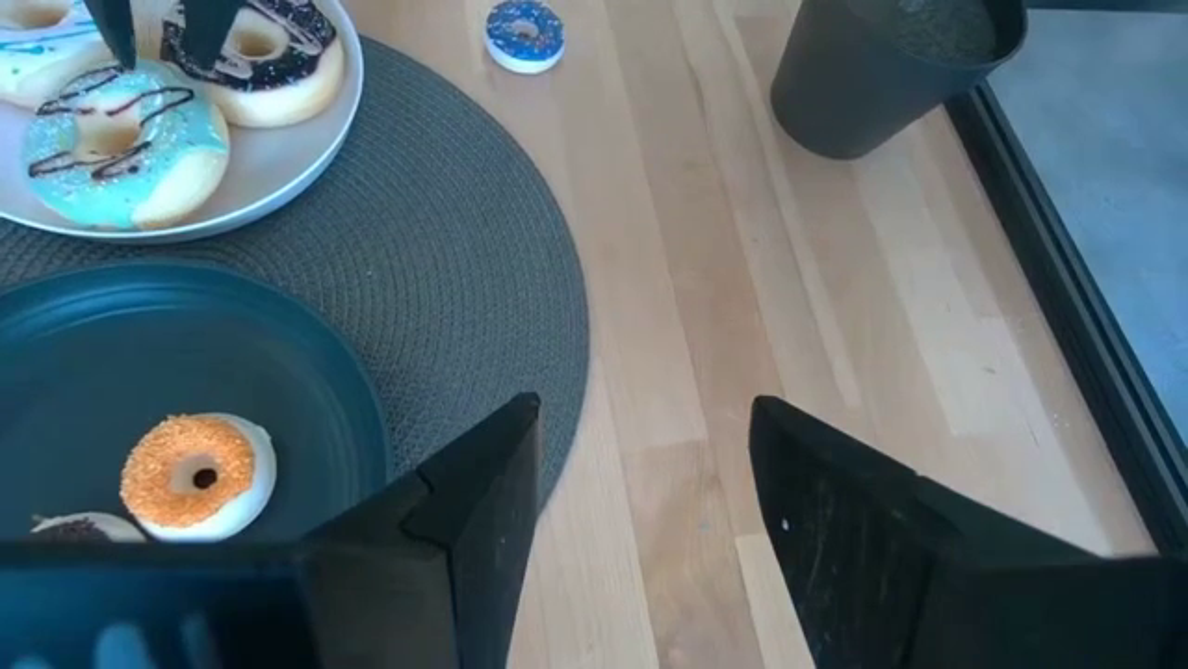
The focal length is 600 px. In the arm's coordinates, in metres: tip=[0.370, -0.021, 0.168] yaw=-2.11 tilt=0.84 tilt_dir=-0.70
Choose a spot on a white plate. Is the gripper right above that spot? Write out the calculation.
White plate: pixel (283, 157)
Where the gripper would land: (548, 551)
Error right in the picture ≈ -0.143 m
Error up in the picture ≈ 0.178 m
Picture right, in the arm's axes = (cos(yaw), sin(yaw)) = (cos(-2.11), sin(-2.11)) = (-0.513, -0.858)
Picture up, in the arm's axes = (-sin(yaw), cos(yaw)) = (0.858, -0.513)
Move = error right × picture right + error up × picture up = -0.143 × (-0.513, -0.858) + 0.178 × (0.858, -0.513) = (0.226, 0.031) m
Goal = tip + move = (0.370, -0.021) + (0.226, 0.031) = (0.596, 0.010) m
Distance to move = √(0.226² + 0.031²) = 0.228 m
Lined up (within 0.02 m)? 0.228 ≥ 0.02, so no
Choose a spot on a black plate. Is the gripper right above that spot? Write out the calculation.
Black plate: pixel (142, 342)
Where the gripper would land: (548, 551)
Error right in the picture ≈ -0.177 m
Error up in the picture ≈ 0.074 m
Picture right, in the arm's axes = (cos(yaw), sin(yaw)) = (cos(-2.11), sin(-2.11)) = (-0.513, -0.858)
Picture up, in the arm's axes = (-sin(yaw), cos(yaw)) = (0.858, -0.513)
Move = error right × picture right + error up × picture up = -0.177 × (-0.513, -0.858) + 0.074 × (0.858, -0.513) = (0.154, 0.114) m
Goal = tip + move = (0.370, -0.021) + (0.154, 0.114) = (0.524, 0.093) m
Distance to move = √(0.154² + 0.114²) = 0.192 m
Lined up (within 0.02 m)? 0.192 ≥ 0.02, so no
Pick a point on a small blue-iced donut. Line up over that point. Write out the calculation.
Small blue-iced donut: pixel (526, 28)
Where the gripper would land: (548, 551)
Error right in the picture ≈ -0.030 m
Error up in the picture ≈ 0.291 m
Picture right, in the arm's axes = (cos(yaw), sin(yaw)) = (cos(-2.11), sin(-2.11)) = (-0.513, -0.858)
Picture up, in the arm's axes = (-sin(yaw), cos(yaw)) = (0.858, -0.513)
Move = error right × picture right + error up × picture up = -0.030 × (-0.513, -0.858) + 0.291 × (0.858, -0.513) = (0.265, -0.124) m
Goal = tip + move = (0.370, -0.021) + (0.265, -0.124) = (0.635, -0.145) m
Distance to move = √(0.265² + (-0.124)²) = 0.293 m
Lined up to begin with (within 0.02 m)? 0.293 ≥ 0.02, so no
